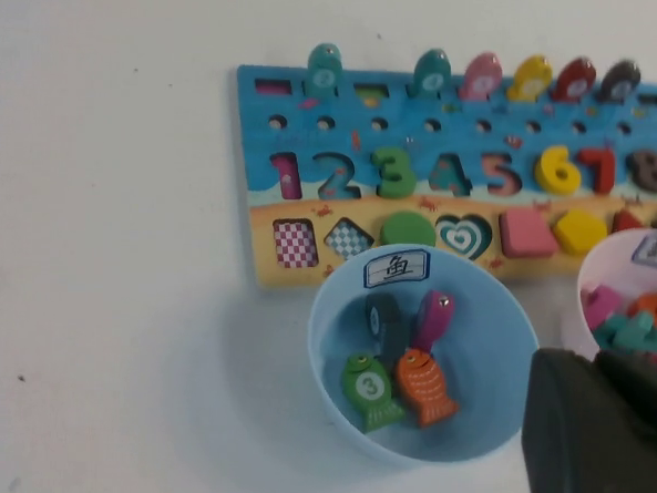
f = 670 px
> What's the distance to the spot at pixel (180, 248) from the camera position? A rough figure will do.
~39 cm.
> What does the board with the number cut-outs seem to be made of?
It seems to be made of painted wood.
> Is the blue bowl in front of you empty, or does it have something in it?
It has a few small toy pieces in it, including some shaped like fish.
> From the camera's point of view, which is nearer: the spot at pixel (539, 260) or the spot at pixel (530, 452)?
The spot at pixel (530, 452).
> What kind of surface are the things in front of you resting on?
A plain white tabletop or similar flat surface
